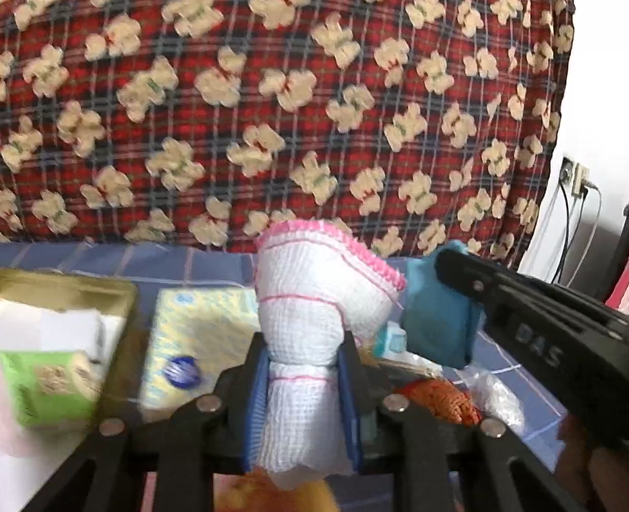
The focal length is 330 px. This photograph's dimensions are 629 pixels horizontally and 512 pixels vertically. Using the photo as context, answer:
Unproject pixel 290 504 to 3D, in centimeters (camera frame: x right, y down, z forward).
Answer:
(-0.9, 10.7, 10.9)

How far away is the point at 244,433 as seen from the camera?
0.224 feet

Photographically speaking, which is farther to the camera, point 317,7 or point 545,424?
point 317,7

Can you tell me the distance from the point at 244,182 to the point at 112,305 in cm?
24.5

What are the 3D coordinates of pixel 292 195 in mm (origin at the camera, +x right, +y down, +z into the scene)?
(-32, -87, 464)

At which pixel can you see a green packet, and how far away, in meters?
(48, 388), 0.125 meters

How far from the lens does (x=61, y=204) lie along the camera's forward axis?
13.62 inches

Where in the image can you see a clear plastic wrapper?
(497,393)

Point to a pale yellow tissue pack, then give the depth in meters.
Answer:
[199, 338], 0.200 meters

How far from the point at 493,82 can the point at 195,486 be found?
0.634 m

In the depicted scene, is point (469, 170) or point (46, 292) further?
point (469, 170)

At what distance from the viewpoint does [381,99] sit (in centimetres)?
43.4

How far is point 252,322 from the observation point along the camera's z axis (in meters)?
0.227

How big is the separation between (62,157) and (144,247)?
17.9 centimetres

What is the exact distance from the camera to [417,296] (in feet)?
0.564

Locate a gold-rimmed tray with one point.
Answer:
(64,282)

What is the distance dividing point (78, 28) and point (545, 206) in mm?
970

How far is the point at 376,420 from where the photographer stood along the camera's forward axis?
7.4 cm

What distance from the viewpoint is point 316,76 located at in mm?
387

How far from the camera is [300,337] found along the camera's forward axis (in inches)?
4.01

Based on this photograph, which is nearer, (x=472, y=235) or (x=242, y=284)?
(x=242, y=284)
